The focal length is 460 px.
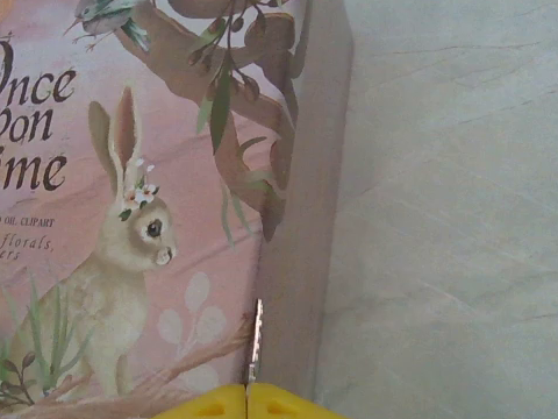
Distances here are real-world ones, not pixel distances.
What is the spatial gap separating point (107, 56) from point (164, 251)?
2.49 inches

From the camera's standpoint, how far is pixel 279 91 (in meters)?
0.111

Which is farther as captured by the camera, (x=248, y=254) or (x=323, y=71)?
(x=323, y=71)

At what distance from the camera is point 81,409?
0.333 ft

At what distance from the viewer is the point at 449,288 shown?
167mm

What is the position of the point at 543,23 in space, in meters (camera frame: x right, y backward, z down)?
(0.099, -0.185, -0.070)

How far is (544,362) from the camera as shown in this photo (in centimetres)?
15.2

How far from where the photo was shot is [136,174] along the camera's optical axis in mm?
116

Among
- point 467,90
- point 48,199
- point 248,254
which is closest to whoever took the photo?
point 248,254

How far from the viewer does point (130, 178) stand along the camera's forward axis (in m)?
0.116

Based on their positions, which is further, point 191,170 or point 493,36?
point 493,36

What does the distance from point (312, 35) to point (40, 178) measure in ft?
0.284

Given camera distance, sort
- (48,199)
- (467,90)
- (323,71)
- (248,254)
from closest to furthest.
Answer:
(248,254), (48,199), (323,71), (467,90)

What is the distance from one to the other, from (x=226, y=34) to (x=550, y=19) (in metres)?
0.135

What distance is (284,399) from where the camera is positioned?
8.1 cm

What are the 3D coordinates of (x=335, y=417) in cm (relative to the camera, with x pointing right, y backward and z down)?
(0.9, -7.6, 3.5)

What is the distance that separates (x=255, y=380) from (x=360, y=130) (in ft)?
0.411

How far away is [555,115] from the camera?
0.570 feet

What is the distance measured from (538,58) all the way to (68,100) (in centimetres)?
16.8

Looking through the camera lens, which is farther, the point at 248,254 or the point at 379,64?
the point at 379,64

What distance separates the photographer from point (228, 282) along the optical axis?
0.330 feet

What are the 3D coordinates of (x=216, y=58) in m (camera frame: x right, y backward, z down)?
(-0.016, -0.119, -0.039)

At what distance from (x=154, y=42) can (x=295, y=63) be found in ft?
0.135
